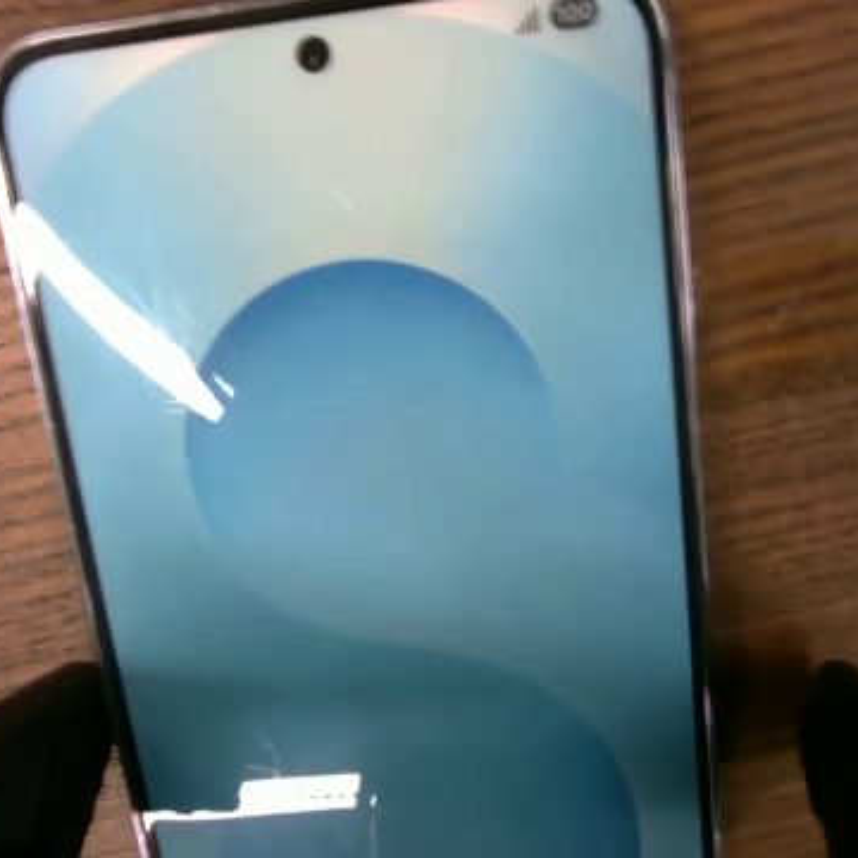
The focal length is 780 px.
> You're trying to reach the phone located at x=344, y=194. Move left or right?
left
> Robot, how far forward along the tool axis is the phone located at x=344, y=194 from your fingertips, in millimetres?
roughly 14 millimetres
